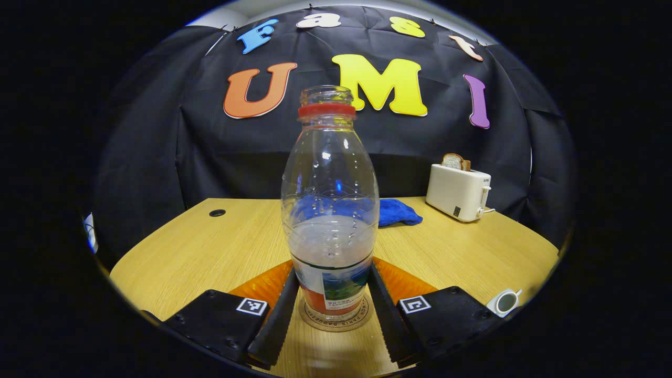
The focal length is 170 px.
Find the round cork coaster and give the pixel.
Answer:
(335,326)

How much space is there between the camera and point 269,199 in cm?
56.1

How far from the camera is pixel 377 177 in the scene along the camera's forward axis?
536 millimetres

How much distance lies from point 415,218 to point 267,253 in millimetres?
333

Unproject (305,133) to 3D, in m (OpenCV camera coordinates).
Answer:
(-0.016, -0.037, 0.086)

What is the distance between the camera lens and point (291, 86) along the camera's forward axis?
0.446 metres

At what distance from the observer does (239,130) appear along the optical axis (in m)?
0.474

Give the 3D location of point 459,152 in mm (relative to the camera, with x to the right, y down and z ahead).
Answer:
(492, -182, 511)

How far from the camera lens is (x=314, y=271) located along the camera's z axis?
9.0cm

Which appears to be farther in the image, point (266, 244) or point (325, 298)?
point (266, 244)

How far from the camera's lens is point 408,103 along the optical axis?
0.461 m

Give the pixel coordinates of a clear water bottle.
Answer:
(329, 210)

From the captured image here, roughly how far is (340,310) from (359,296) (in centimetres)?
2.2

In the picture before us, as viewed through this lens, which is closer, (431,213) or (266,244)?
(266,244)

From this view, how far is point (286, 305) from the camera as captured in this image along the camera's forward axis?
7.8 centimetres

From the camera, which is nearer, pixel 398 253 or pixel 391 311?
pixel 391 311

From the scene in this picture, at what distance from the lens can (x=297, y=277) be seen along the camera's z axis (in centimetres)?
11.0

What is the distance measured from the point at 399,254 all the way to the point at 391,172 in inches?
13.69

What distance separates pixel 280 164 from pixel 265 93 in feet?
0.991
